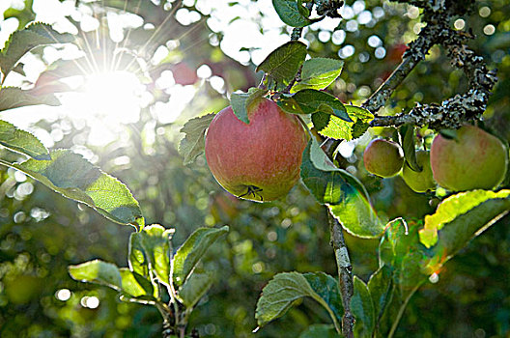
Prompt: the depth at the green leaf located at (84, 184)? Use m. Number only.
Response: 0.492

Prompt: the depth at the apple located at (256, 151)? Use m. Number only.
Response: 0.518

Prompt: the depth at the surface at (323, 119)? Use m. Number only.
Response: 0.518

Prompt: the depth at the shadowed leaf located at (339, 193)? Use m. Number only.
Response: 0.449

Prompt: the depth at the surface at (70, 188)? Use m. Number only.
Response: 0.483

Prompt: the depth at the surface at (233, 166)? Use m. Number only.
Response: 0.523

